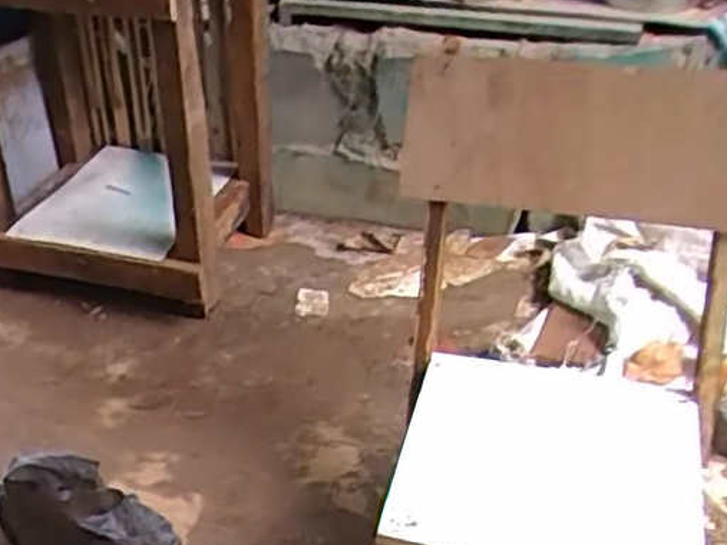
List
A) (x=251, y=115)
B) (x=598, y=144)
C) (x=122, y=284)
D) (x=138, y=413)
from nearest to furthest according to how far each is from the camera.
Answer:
(x=598, y=144), (x=138, y=413), (x=122, y=284), (x=251, y=115)

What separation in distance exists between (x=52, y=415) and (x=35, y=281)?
0.957ft

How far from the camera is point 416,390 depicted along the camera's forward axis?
3.304 feet

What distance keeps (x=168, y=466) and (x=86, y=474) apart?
297 mm

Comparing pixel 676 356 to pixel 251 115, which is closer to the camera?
pixel 676 356

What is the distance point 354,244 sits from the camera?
5.159 ft

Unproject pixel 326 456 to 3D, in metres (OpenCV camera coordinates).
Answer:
(-0.050, 0.247, 1.145)

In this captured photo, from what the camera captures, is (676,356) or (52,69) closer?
(676,356)

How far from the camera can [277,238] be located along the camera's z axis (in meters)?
1.596

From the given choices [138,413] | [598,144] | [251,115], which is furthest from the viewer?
[251,115]

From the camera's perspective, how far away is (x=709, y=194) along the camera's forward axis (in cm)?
90.4

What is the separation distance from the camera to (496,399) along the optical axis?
3.301 ft

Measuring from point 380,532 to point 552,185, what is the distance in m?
0.405

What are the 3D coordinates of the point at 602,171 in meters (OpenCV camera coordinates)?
(0.244, -0.102, 0.910)

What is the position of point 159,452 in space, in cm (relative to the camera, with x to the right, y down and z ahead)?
(-27.5, 24.3, 114.1)

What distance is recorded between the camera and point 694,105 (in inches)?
34.83

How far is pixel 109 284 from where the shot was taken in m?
1.394

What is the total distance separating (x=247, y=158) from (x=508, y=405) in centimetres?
78.8

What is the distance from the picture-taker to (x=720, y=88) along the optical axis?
889 millimetres

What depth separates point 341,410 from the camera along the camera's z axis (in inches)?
47.07

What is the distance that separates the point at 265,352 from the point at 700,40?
0.864 meters

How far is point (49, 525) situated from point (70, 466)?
7.0 cm
